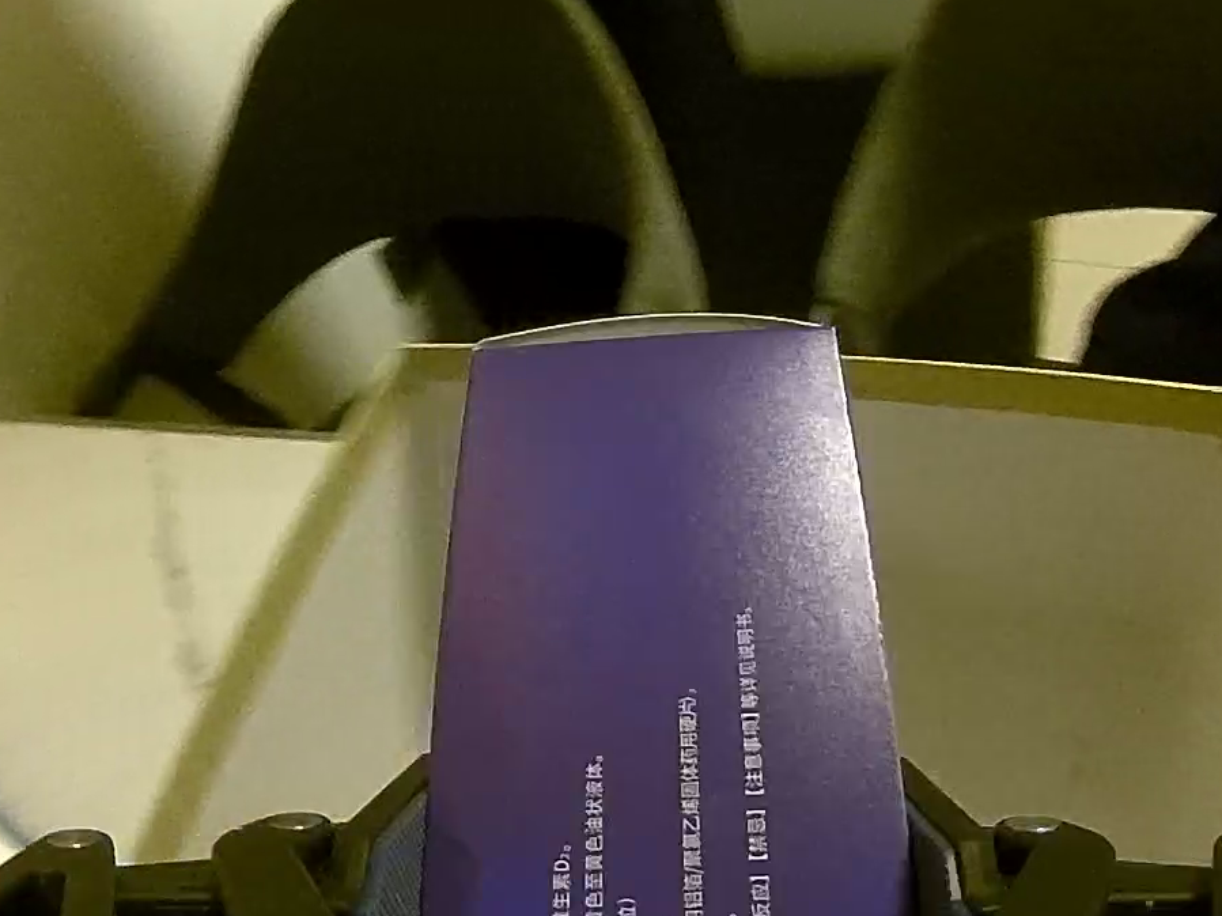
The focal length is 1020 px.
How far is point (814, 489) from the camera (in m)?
0.130
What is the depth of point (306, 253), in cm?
77.4
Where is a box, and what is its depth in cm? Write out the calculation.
Position in the image: (668, 807)
Edges: (433, 706), (888, 689)
Size in pixels = √((888 − 433)² + (706 − 689)²) = 455 px
Real size ≈ 5.3 cm
Depth = focal length × real size ÷ size in pixels = 1020 × 5.3 ÷ 455 = 11.9 cm
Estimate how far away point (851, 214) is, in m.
0.584
